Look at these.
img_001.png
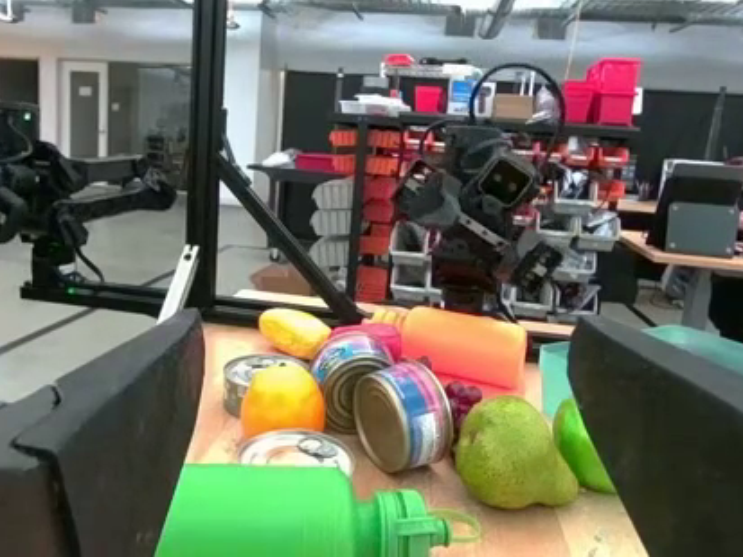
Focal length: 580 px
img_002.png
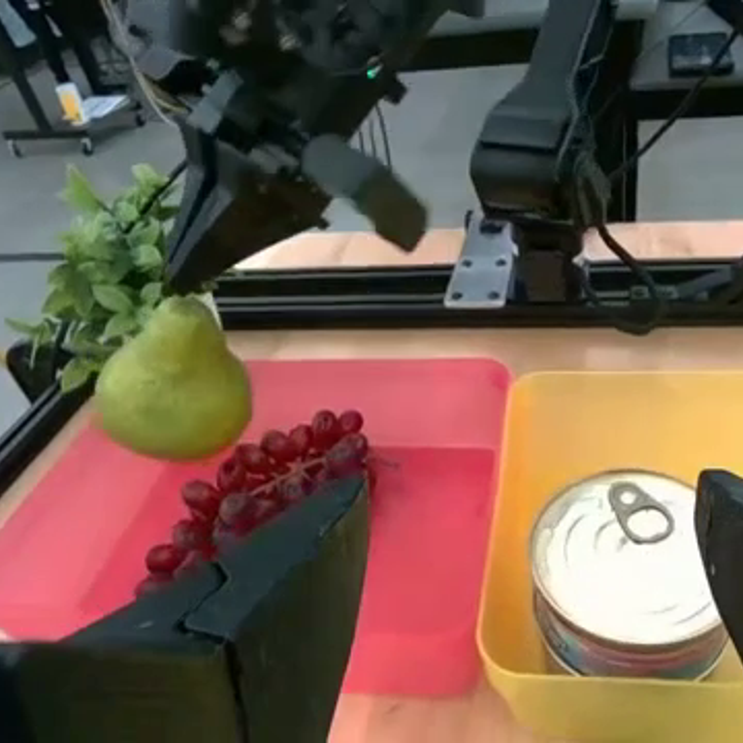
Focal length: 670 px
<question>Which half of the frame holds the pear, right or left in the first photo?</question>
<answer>right</answer>
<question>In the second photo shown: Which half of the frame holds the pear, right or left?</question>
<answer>left</answer>
